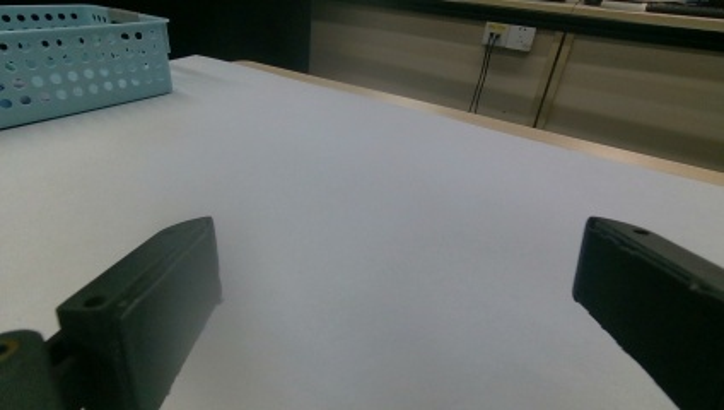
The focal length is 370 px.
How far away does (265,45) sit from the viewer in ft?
4.064

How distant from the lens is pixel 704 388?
0.063m

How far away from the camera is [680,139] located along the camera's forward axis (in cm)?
124.1

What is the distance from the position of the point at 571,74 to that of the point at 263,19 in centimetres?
107.1

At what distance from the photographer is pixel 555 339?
7.17 inches

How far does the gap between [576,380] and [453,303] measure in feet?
0.206

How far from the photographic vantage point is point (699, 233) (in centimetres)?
26.9

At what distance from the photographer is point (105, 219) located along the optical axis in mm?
240

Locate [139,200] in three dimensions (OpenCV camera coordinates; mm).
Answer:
(-156, -2, 259)

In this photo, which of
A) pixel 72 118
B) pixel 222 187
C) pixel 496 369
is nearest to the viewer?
pixel 496 369

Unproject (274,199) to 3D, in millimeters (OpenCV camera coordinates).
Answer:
(-64, -4, 272)

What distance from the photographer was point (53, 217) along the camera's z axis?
238 mm

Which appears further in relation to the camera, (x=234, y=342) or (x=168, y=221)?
(x=168, y=221)

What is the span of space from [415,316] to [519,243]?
0.326ft

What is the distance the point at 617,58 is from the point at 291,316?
57.65 inches

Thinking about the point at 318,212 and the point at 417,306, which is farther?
the point at 318,212

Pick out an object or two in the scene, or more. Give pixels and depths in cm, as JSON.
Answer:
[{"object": "wall socket", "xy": [506, 35], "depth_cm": 130.9}, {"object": "basket", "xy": [75, 58], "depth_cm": 36.8}]

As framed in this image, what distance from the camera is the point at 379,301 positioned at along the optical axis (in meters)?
0.196
